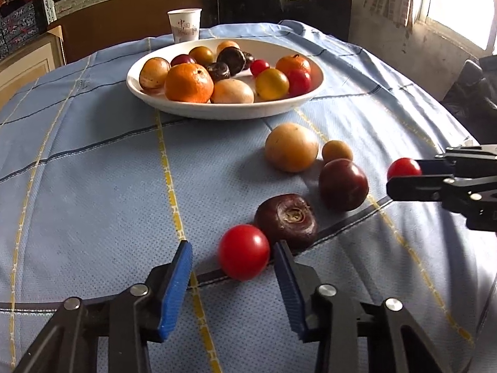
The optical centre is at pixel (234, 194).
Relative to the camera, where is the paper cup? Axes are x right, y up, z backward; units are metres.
(-0.098, 0.346, -0.374)
